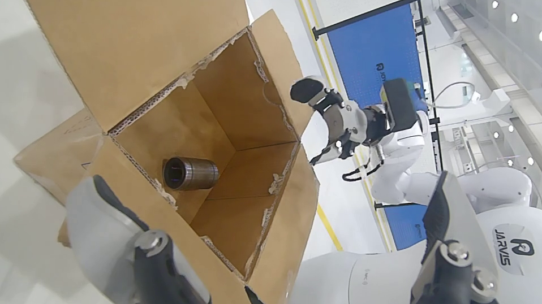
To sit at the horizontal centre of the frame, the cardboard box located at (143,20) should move right.
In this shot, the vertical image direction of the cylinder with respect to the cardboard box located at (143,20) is down.
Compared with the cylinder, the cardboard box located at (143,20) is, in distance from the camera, closer.
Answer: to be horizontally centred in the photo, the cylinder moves right.
